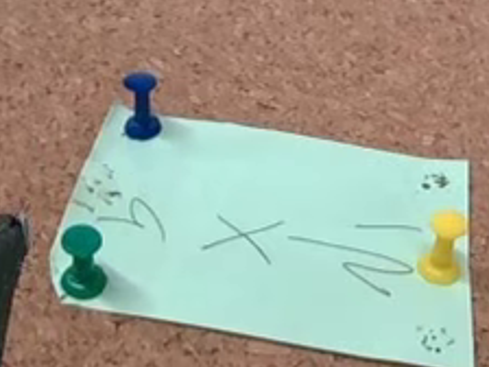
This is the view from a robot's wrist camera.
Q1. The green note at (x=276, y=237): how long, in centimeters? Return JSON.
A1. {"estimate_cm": 7.6}

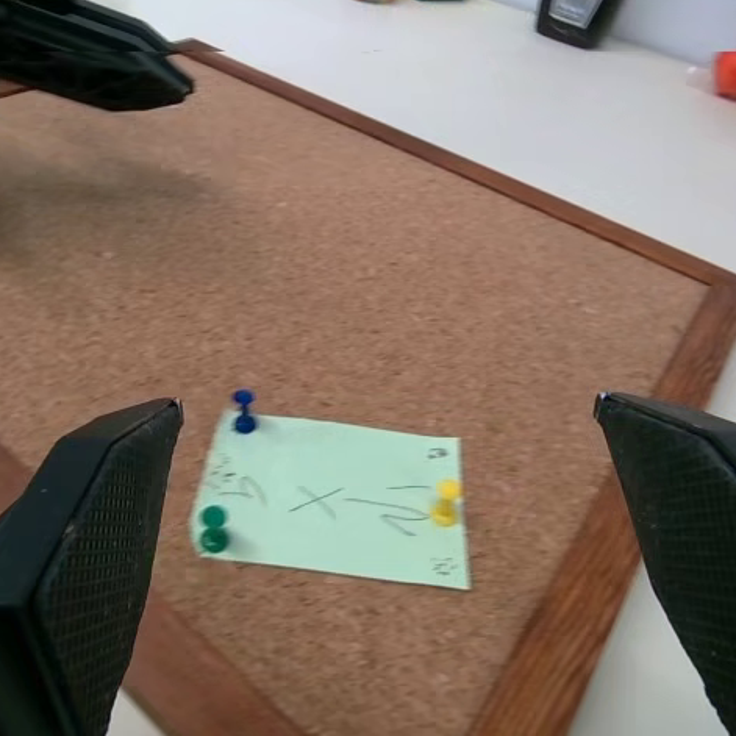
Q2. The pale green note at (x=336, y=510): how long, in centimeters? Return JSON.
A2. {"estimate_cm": 7.5}

